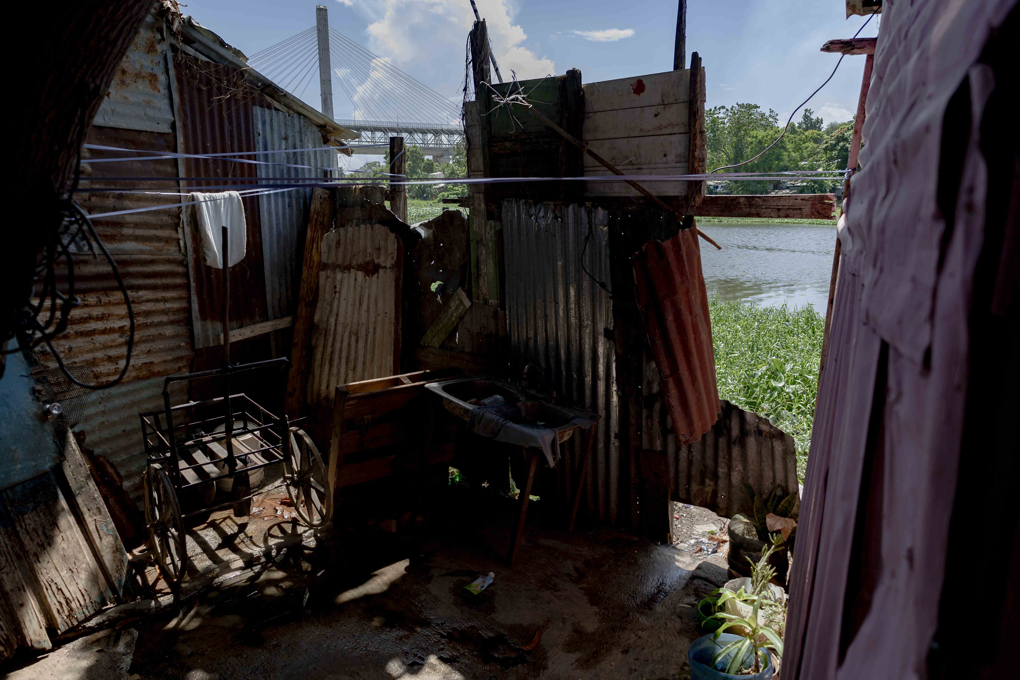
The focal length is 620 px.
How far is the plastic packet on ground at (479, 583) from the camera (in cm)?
570.3
